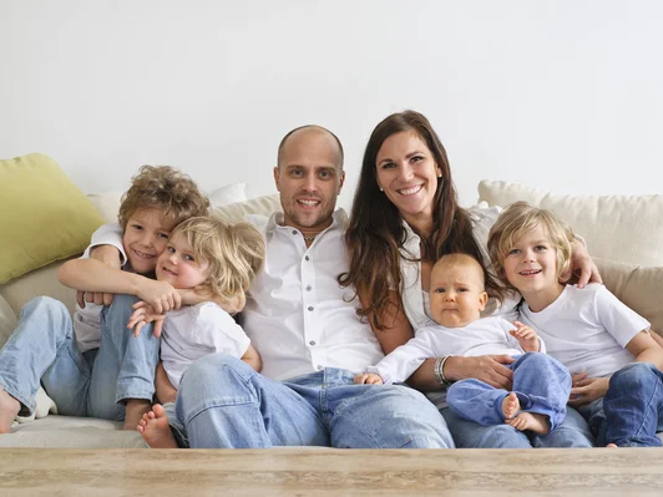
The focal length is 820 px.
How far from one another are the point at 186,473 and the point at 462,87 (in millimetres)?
2115

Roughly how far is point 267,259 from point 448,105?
1106mm

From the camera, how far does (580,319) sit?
2.09m

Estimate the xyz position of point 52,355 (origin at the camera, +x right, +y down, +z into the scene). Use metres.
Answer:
(-0.70, 0.27, 2.06)

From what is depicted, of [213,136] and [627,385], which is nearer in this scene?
[627,385]

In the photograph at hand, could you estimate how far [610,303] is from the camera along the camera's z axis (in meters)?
2.08

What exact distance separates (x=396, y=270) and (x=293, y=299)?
11.3 inches

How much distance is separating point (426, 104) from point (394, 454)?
1920mm

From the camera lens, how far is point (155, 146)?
300 cm

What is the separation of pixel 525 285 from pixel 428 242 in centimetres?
31

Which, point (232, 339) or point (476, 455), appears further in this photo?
point (232, 339)

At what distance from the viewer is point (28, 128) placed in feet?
9.76

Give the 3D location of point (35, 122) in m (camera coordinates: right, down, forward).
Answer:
(-1.07, -0.46, 2.97)

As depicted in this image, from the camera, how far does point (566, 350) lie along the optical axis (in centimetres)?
209

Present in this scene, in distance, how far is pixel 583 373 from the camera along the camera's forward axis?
2.03m

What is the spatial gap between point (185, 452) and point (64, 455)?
19 centimetres

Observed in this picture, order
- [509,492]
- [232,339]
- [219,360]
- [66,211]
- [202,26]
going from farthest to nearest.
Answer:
1. [202,26]
2. [66,211]
3. [232,339]
4. [219,360]
5. [509,492]

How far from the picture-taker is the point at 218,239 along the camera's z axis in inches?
84.4

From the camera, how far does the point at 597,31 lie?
2997mm

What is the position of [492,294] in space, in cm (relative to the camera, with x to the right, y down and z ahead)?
(43, 12, 217)

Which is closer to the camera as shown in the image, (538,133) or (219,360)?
(219,360)

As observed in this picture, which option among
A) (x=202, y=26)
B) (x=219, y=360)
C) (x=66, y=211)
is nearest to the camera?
(x=219, y=360)

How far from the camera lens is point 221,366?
1.71 metres
